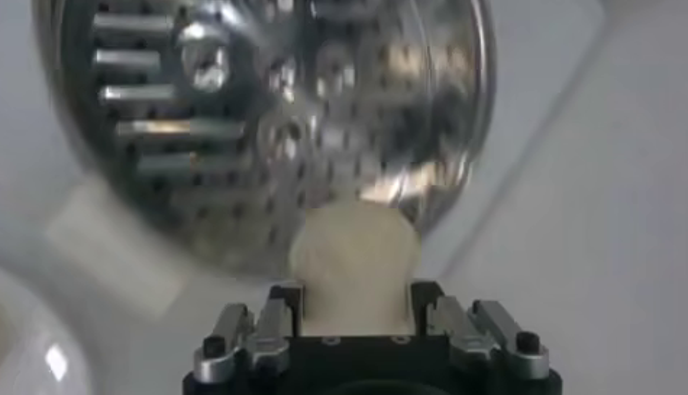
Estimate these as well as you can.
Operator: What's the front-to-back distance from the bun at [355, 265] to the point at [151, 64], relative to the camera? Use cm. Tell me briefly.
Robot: Approximately 7.9 cm.
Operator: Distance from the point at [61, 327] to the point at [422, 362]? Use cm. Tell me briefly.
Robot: Looks like 36.9 cm.
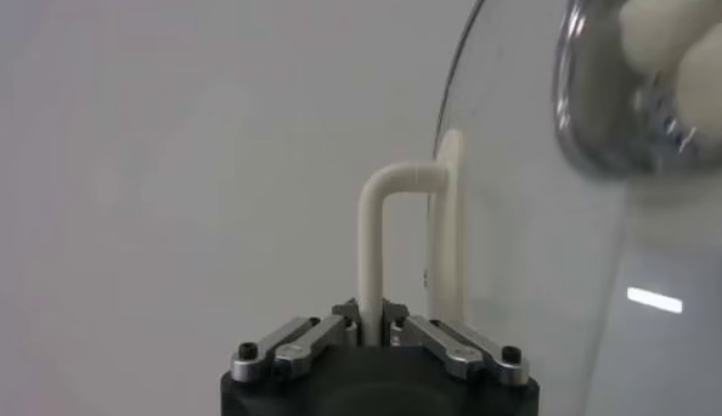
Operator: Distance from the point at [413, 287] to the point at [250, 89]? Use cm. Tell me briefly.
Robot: Looks like 36.7 cm.
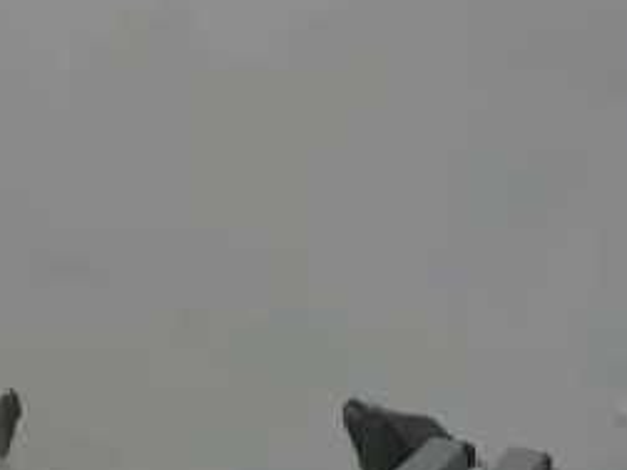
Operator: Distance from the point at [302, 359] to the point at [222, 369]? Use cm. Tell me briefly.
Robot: Looks like 6.5 cm.
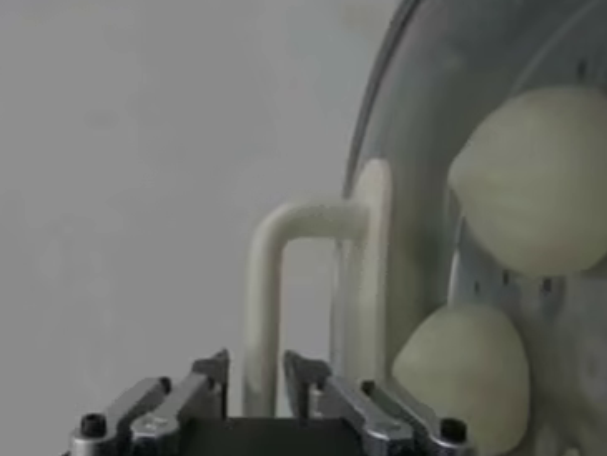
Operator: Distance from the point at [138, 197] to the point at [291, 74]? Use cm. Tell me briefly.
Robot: Looks like 20.9 cm.
